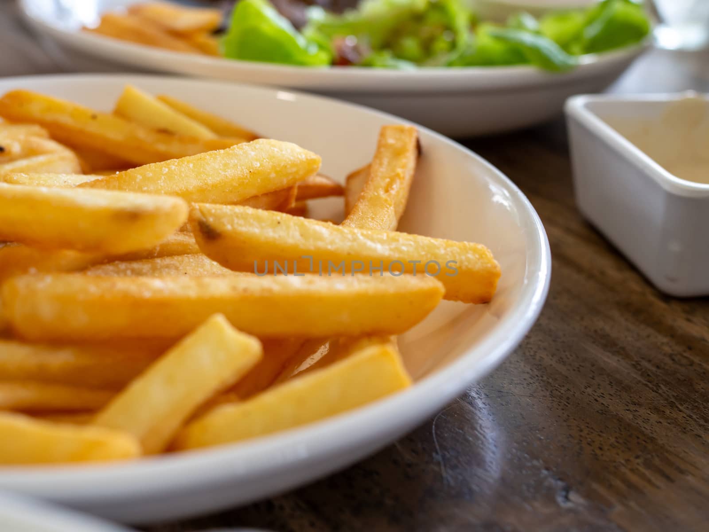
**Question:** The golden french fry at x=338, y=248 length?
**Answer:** 7.0 centimeters.

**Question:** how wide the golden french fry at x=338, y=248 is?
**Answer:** 1.1 centimeters.

